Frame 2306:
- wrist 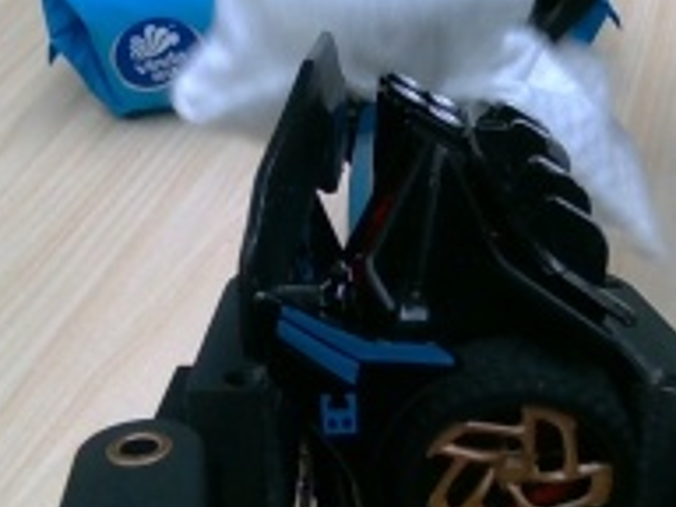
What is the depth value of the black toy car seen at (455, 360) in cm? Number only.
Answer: 7.8
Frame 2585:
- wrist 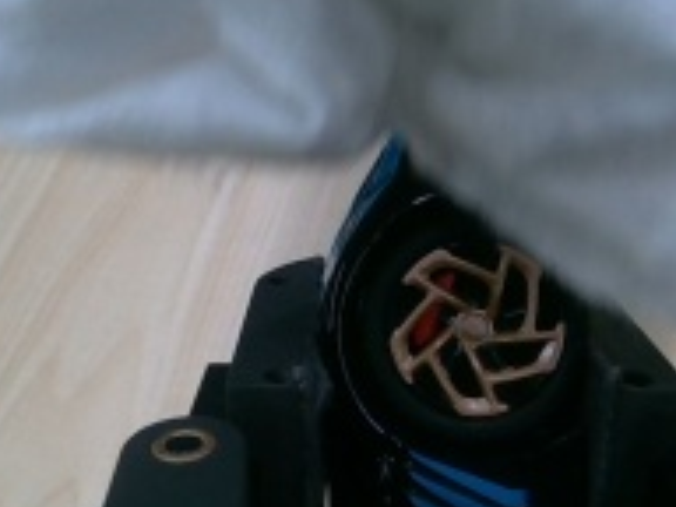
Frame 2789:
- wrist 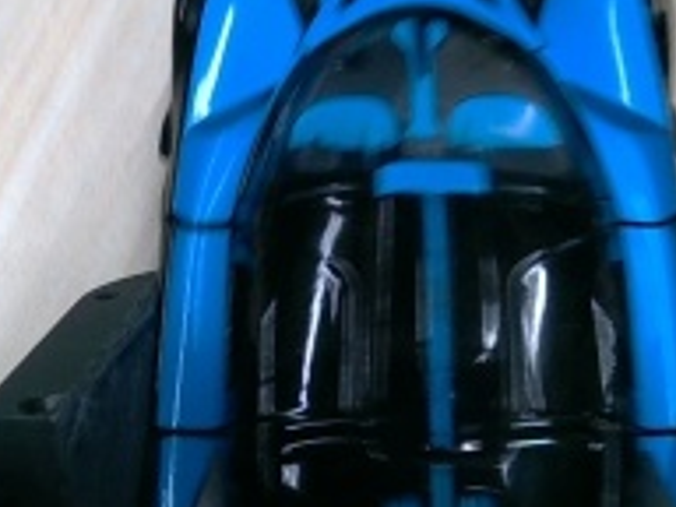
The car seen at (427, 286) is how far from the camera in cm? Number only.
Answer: 7.6
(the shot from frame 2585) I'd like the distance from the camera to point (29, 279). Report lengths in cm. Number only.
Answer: 22.6
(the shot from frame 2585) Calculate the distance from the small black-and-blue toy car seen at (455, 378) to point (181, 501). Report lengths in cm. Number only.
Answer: 3.5
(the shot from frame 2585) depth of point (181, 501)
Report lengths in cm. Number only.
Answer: 6.1
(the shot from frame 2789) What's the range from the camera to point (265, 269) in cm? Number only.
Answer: 8.2
